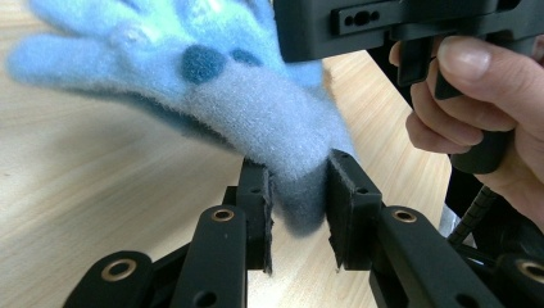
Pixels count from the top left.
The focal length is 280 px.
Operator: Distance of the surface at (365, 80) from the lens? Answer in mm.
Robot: 351 millimeters
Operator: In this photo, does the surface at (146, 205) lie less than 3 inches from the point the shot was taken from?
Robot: no
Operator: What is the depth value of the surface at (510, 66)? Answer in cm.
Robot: 10.4 centimeters
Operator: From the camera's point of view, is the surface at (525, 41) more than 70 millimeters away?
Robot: yes
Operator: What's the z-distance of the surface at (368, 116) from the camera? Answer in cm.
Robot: 31.6 centimeters
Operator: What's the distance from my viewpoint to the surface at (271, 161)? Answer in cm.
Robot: 8.5 centimeters
